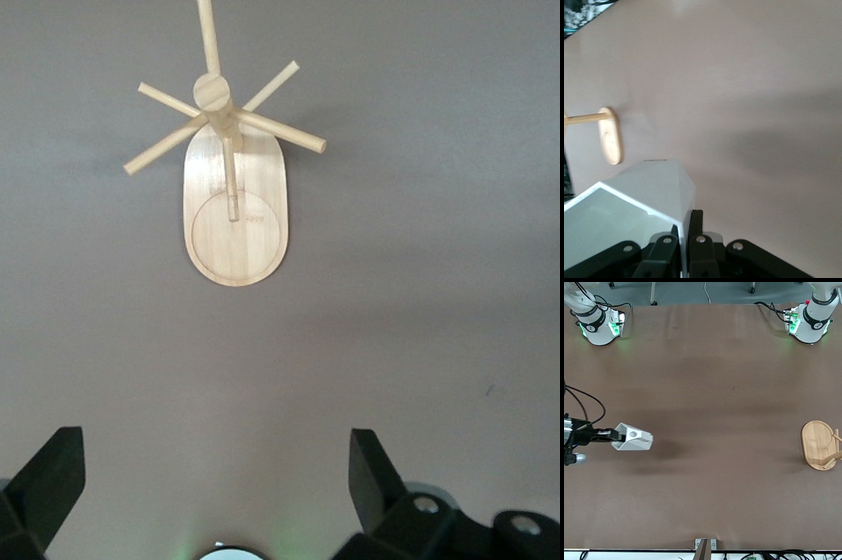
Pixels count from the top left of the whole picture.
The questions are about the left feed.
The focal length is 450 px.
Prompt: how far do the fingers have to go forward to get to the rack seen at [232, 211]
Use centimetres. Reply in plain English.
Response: 27.1cm or so.

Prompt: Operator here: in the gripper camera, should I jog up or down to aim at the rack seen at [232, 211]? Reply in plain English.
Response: It's up.

